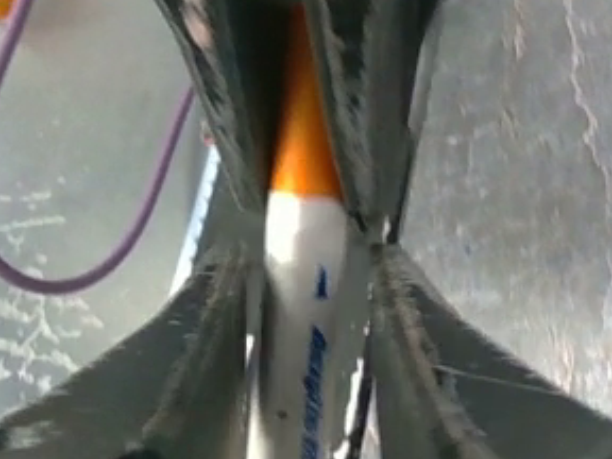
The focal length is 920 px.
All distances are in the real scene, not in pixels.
Distance from pixel (608, 22) to pixel (491, 15)? No need to be exact. Use a full sentence.
Answer: As the crow flies, pixel (491, 15) to pixel (608, 22) is 6cm.
Distance from pixel (222, 396) to pixel (347, 349)? No need to be exact. Use a full sentence.
Answer: As the crow flies, pixel (347, 349) to pixel (222, 396) is 4cm.
Distance from pixel (149, 245) to pixel (77, 264)? No need to be exact. Use a full sentence.
Answer: As the crow flies, pixel (77, 264) to pixel (149, 245) is 6cm.
